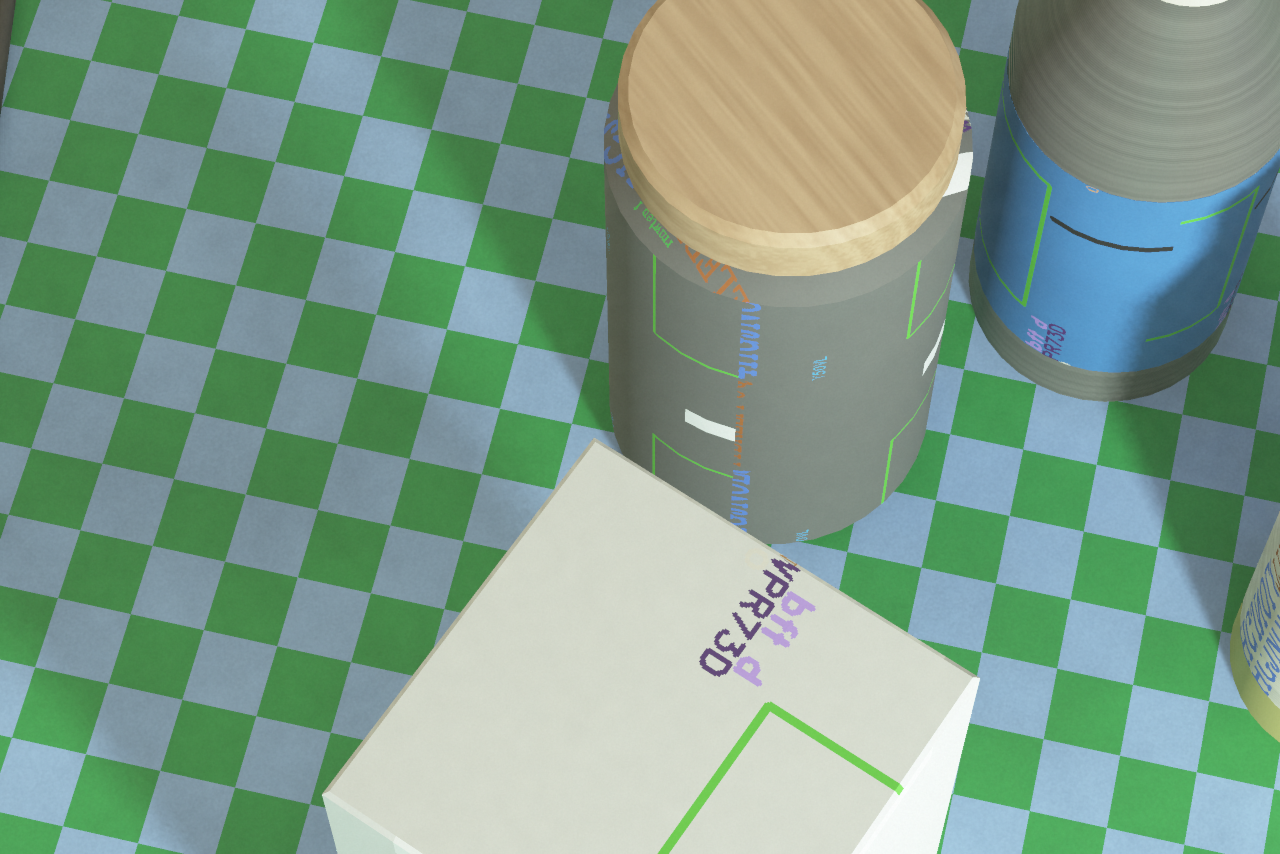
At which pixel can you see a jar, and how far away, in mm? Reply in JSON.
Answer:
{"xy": [782, 251], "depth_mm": 620}

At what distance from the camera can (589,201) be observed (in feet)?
2.55

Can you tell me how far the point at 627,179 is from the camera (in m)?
0.64

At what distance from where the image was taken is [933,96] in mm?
630

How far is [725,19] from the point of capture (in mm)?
637

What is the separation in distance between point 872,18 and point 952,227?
0.04m

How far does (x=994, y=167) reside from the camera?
0.71 meters

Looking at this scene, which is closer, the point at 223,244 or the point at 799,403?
the point at 799,403

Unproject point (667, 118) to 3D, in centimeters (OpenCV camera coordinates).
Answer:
(0.5, -5.7, 62.8)

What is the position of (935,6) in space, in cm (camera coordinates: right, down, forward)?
(7.0, -9.9, 80.1)

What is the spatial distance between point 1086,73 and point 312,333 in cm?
19.9

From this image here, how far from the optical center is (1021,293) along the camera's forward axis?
73.0 cm

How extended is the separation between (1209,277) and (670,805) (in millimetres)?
269

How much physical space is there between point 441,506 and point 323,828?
78 mm

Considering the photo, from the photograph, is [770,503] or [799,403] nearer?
[799,403]

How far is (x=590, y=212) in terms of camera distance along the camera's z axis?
0.78 m

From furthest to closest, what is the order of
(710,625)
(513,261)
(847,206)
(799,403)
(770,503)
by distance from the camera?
(513,261) → (770,503) → (799,403) → (847,206) → (710,625)

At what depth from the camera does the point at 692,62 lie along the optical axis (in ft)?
2.08
